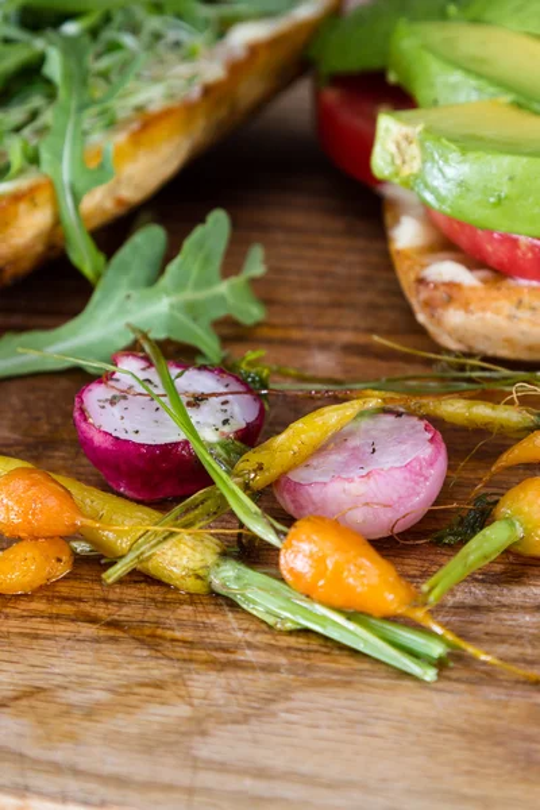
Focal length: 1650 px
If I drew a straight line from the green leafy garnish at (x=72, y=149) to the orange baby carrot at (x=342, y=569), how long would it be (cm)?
About 13.5 cm

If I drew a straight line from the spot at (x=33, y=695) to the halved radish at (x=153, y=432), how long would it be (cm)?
About 5.8 cm

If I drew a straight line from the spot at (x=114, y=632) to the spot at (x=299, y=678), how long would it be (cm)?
About 3.2 cm

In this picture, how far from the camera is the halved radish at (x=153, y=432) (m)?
About 0.296 m

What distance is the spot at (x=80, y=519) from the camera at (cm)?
About 27.6 cm

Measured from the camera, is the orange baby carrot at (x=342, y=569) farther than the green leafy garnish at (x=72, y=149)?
No

